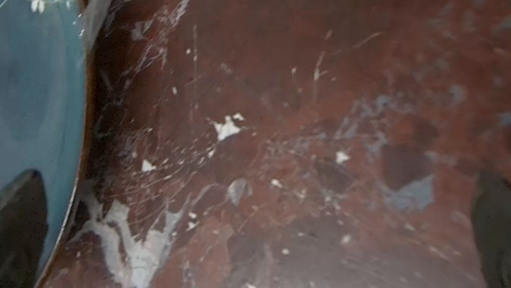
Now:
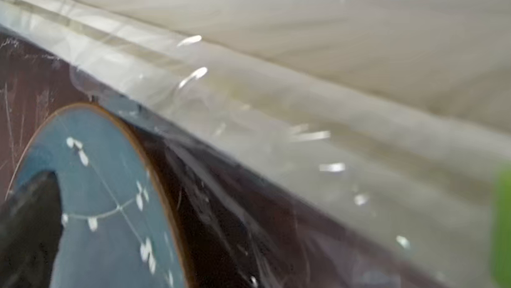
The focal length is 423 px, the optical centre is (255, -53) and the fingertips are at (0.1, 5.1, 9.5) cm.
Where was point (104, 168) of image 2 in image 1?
out of view
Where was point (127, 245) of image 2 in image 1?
[20, 12]
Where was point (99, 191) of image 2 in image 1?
out of view
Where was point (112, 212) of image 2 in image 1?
[5, 0]
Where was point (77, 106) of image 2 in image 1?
out of view
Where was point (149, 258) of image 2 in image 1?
[39, 5]
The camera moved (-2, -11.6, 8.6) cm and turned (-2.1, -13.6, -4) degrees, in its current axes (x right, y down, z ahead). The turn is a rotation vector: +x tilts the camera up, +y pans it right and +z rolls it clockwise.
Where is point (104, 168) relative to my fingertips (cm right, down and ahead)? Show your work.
Match in image 1: out of view, so can't triangulate
Depth by eye ≈ 22.1 cm
Right of the camera ≈ -7.9 cm
Down from the camera ≈ 10.8 cm
From the fingertips = (right, down, depth) − fingertips = (-7.9, 10.8, 22.1) − (0.1, 5.1, 9.5) = (-8.0, 5.7, 12.6) cm
Between the fingers? no
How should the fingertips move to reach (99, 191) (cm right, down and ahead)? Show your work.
Match in image 1: out of view, so can't triangulate
Depth by eye ≈ 22.8 cm
Right of the camera ≈ -8.4 cm
Down from the camera ≈ 12.2 cm
From the fingertips = (right, down, depth) − fingertips = (-8.4, 12.2, 22.8) − (0.1, 5.1, 9.5) = (-8.5, 7.1, 13.3) cm
Between the fingers? no
